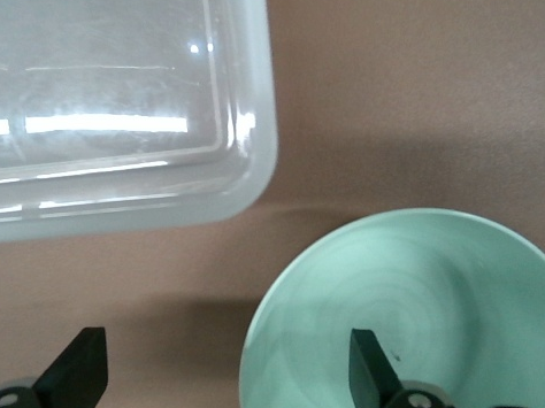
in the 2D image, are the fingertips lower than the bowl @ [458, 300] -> Yes.
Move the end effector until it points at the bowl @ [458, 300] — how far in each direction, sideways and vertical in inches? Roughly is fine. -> The move is 4 inches to the right and 1 inch up.
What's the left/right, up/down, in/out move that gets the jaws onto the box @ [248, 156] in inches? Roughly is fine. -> You'd move 0 inches to the right, 3 inches up and 3 inches back.
